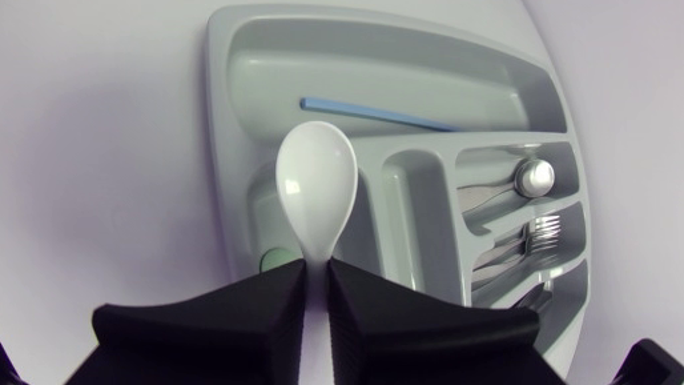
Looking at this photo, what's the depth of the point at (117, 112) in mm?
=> ~127 mm
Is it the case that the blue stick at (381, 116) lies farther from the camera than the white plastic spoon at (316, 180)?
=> yes
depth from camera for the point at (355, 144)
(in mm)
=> ~146 mm
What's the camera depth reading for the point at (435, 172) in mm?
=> ~170 mm
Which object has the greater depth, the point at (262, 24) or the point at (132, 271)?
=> the point at (262, 24)
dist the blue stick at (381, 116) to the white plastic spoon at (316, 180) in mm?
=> ~115 mm
